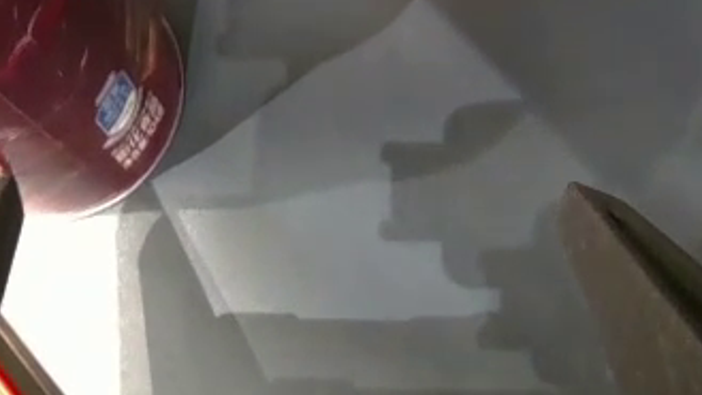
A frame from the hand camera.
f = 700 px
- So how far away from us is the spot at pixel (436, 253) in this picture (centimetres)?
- Close to 20.6cm.
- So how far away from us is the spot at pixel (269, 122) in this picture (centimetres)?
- Close to 20.7cm.
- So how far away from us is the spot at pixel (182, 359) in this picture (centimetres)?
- Close to 19.0cm.
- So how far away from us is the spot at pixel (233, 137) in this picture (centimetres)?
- Close to 20.5cm.
